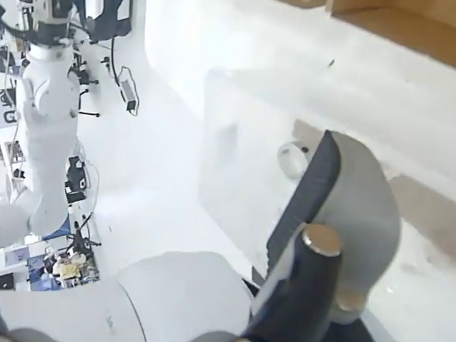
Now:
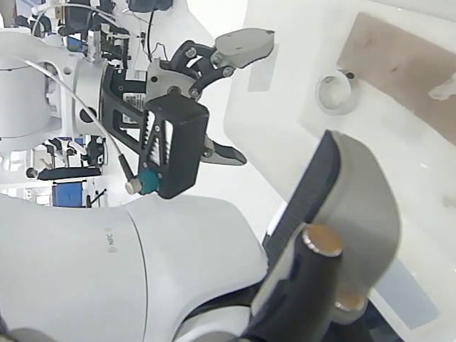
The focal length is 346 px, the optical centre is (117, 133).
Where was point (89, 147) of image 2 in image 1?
[70, 173]
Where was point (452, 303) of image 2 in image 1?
out of view
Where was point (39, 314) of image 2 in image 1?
out of view
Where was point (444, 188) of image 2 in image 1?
[400, 256]
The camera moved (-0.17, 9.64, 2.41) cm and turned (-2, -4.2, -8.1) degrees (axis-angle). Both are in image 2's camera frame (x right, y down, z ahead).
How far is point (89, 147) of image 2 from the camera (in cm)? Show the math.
In image 1: (70, 173)
Lens distortion: small
Without the rotation = (70, 173) rotated by (2, 4.2, 8.1) degrees = (91, 155)
Disparity in y = 155 − 147 = 8 px, too small to triangulate
Estimated depth ≈ 370.6 cm
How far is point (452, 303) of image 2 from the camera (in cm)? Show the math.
In image 1: out of view, so can't triangulate
Estimated depth ≈ 27.0 cm
